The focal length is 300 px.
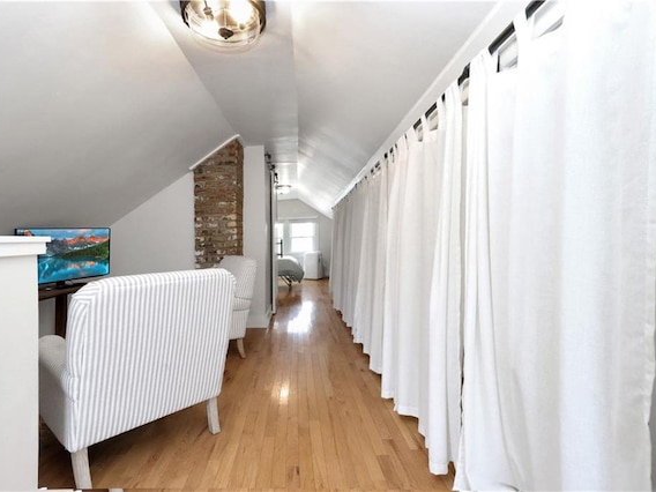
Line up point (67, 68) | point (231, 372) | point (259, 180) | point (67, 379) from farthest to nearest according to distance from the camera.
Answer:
point (259, 180) → point (231, 372) → point (67, 68) → point (67, 379)

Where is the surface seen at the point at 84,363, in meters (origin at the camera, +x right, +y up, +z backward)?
(-0.92, -0.44, -1.12)

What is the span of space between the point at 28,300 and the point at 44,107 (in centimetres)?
138

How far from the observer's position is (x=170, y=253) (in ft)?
11.5

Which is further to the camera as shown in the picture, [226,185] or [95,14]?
[226,185]

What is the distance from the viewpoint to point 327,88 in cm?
218

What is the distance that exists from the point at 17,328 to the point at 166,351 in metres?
0.61

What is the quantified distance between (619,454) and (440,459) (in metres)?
0.77

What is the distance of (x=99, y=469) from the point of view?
1.35m

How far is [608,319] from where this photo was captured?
0.77 metres

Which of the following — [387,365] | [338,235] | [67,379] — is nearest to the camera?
[67,379]

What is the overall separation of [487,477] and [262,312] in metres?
2.95

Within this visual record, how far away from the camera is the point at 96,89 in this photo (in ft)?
5.57

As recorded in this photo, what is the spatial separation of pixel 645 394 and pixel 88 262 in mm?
3610

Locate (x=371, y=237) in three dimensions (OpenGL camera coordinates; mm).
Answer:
(408, 83, -2917)

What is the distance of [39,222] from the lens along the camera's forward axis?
245 cm

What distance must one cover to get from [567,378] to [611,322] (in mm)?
174

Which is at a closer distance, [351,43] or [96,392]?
[96,392]

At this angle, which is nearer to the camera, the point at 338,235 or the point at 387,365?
the point at 387,365

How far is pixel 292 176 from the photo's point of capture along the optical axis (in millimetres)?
5992

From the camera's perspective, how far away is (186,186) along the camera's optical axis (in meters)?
3.51

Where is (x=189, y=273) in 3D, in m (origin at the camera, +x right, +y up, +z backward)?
(-0.65, -0.13, -1.39)

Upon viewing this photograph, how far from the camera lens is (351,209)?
4.05 metres
